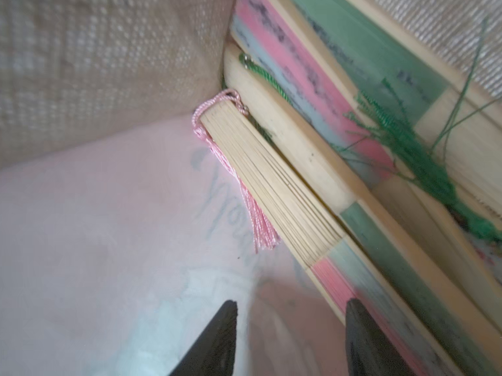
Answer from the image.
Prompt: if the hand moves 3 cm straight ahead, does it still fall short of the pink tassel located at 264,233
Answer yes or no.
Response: Yes.

